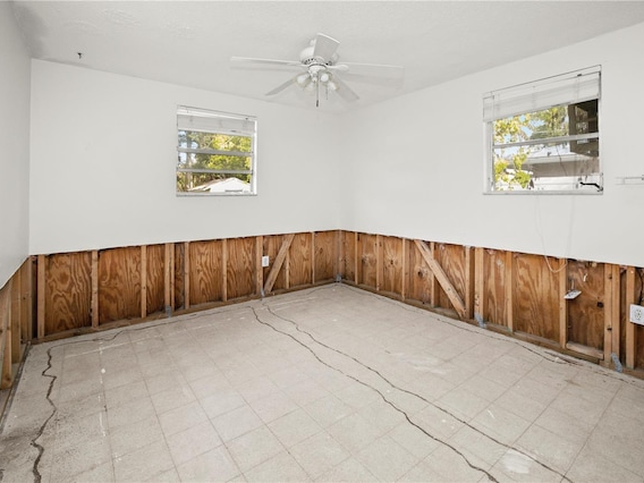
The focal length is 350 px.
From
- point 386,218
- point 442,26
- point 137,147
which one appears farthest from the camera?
point 386,218

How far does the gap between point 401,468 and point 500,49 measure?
3.56 m

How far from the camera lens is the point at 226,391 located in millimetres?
2640

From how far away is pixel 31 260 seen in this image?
354cm

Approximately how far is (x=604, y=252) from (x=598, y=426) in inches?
60.0

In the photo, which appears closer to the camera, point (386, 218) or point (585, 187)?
point (585, 187)

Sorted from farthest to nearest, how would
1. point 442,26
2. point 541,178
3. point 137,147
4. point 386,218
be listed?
point 386,218 > point 137,147 > point 541,178 > point 442,26

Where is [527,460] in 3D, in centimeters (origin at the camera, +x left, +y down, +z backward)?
(-114, 121, -189)

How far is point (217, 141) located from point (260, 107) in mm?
797

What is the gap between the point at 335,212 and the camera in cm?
587

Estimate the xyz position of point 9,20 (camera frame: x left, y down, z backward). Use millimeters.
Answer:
(2248, -1588, -2577)

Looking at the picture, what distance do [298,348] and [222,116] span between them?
126 inches

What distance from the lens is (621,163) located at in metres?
2.83

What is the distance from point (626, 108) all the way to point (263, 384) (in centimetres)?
370

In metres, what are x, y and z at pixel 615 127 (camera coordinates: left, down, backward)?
(-2.47, -0.96, -2.86)

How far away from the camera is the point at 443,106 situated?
4176 mm

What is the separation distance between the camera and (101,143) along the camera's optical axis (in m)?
3.84

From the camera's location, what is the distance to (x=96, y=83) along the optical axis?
3.77 m

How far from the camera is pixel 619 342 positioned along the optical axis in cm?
292

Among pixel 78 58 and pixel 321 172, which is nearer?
pixel 78 58

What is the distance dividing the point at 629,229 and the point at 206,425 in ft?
11.7

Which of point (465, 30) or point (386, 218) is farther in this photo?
point (386, 218)

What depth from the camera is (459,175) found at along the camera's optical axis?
406 centimetres
